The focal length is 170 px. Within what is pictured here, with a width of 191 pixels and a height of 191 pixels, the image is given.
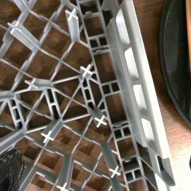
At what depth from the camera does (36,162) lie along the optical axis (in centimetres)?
25.5

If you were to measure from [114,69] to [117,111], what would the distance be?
6.2 cm

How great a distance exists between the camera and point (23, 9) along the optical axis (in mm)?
232

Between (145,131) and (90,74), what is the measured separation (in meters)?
0.10

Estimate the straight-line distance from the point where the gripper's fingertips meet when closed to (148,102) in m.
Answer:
0.09

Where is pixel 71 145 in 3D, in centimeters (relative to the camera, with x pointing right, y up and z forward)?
(-3.5, -7.5, 26.1)

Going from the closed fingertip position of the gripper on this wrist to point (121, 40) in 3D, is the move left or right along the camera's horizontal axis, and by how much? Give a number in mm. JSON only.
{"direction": "right", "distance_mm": 24}

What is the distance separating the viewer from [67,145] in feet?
0.86

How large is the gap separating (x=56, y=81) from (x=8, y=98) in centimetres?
6.6

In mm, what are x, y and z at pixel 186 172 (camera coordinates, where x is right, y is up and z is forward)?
(152, -129, 276)

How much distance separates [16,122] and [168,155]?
0.20m

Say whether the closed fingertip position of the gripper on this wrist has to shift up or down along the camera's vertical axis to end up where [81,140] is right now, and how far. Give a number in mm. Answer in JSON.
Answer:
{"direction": "down", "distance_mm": 33}

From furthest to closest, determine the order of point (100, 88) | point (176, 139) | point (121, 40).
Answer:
point (176, 139) > point (100, 88) > point (121, 40)

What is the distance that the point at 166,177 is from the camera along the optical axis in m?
0.18

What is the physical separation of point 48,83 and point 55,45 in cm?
5.9

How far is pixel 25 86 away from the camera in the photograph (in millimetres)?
250

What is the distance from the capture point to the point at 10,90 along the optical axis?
9.40 inches

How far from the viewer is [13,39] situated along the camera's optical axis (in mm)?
252

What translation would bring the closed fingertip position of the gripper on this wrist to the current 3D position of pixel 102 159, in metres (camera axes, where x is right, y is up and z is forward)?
(0.004, -0.063, 0.167)

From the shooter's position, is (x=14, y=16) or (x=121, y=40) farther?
(x=14, y=16)

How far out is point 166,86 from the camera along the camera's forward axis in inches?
9.83

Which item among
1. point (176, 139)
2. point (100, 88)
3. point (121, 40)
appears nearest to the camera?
point (121, 40)

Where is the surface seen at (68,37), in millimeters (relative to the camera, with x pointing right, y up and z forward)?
(-39, 84, 255)

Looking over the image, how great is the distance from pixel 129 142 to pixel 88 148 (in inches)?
2.48

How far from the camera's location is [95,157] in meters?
0.26

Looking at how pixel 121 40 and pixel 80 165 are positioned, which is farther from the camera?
pixel 80 165
